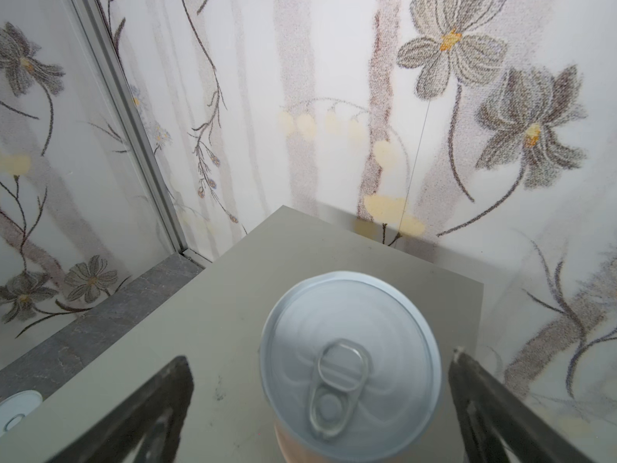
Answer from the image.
In terms of distance to the camera, between pixel (x=102, y=387) and pixel (x=195, y=31) the larger belongs to pixel (x=195, y=31).
The actual distance between pixel (x=195, y=31) and pixel (x=520, y=277) is close to 53.9 cm.
Between pixel (x=140, y=106) and pixel (x=520, y=277), the one more in the foreground is pixel (x=520, y=277).
The camera is separated from pixel (x=523, y=360) by 34.9 cm.
